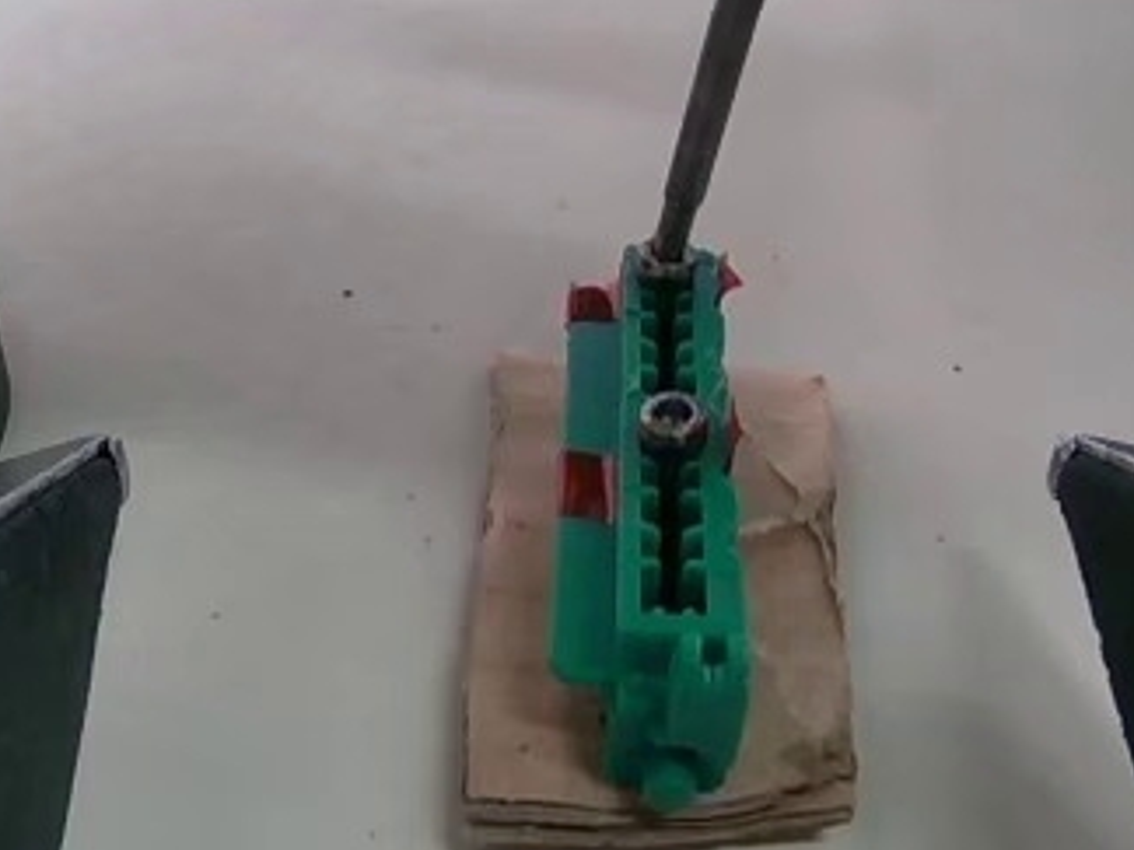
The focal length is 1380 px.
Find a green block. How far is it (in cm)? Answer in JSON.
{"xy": [652, 627], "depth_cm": 9.0}
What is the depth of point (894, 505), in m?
0.116
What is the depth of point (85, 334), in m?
0.127
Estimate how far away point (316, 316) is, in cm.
13.1
